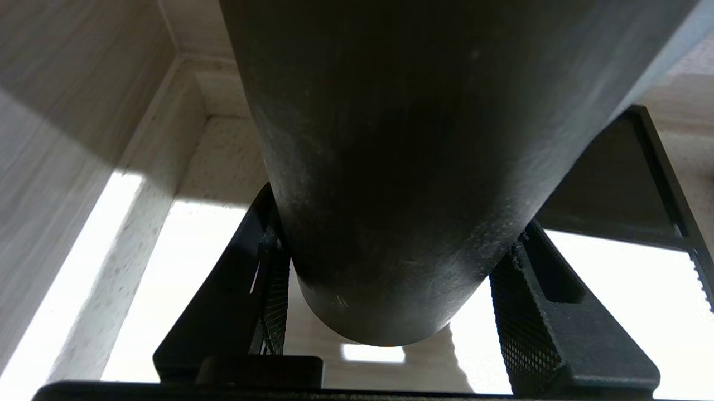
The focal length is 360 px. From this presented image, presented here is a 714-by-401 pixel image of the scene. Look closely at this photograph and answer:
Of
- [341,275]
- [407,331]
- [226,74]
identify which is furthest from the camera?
[226,74]

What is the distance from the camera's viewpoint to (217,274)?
0.09m

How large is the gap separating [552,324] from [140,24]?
257mm

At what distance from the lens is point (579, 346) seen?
0.07m

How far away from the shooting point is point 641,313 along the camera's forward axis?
0.712 ft

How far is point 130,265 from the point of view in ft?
0.66

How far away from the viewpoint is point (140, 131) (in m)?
0.22

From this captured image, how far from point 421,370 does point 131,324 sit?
16.6 centimetres

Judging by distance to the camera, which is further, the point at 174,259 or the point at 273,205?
the point at 174,259

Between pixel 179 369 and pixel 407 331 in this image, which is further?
pixel 407 331

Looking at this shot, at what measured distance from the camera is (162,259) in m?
0.22

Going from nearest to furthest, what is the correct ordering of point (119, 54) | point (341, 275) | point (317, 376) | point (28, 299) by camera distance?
point (317, 376) → point (341, 275) → point (28, 299) → point (119, 54)

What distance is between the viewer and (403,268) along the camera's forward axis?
0.08 m

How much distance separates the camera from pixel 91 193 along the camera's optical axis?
0.18 m

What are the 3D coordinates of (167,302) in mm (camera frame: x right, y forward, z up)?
(-110, 210, -56)

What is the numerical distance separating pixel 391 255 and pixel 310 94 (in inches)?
1.53

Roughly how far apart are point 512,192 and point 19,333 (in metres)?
0.20

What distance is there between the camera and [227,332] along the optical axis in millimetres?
78

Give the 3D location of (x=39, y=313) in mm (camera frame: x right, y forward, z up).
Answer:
(-139, 158, -48)

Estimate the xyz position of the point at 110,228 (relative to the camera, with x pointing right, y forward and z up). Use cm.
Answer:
(-13.0, 19.0, -1.2)

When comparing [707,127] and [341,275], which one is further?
[707,127]

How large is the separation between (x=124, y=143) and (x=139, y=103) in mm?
30

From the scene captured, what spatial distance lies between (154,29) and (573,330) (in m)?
0.27
